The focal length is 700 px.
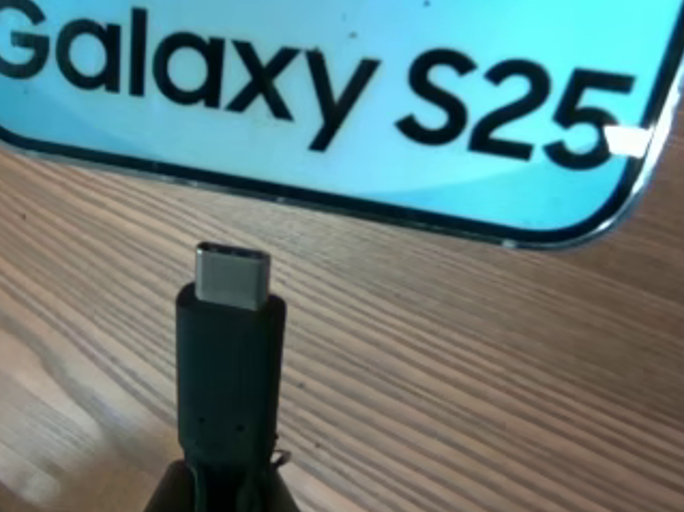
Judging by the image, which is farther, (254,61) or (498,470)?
(498,470)

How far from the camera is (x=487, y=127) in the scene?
0.062 m

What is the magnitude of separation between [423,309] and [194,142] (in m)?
0.280

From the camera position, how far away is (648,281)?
30.8 cm

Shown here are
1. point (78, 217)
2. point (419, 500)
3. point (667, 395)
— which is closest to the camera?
point (667, 395)

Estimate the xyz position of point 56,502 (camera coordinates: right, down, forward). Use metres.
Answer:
(-0.173, 0.151, 0.404)

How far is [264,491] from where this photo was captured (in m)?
0.081

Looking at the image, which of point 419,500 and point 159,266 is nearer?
point 419,500

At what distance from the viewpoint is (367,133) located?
0.064 metres

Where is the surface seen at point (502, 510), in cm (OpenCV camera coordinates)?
(6.7, 11.0, 31.7)

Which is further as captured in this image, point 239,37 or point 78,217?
point 78,217

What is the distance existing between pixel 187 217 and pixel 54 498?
0.629ft

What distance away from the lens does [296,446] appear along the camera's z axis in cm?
35.3

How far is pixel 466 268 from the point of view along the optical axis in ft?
1.097

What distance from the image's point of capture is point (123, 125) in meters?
0.067

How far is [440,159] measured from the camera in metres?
0.064

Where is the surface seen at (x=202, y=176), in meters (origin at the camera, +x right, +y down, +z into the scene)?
(-0.014, -0.008, 0.068)

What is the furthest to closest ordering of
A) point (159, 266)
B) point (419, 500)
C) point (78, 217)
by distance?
1. point (78, 217)
2. point (159, 266)
3. point (419, 500)

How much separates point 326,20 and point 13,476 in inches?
17.49

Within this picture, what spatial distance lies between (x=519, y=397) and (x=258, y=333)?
258 millimetres

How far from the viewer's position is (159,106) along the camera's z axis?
0.216ft

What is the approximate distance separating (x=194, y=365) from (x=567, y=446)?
26.1 cm
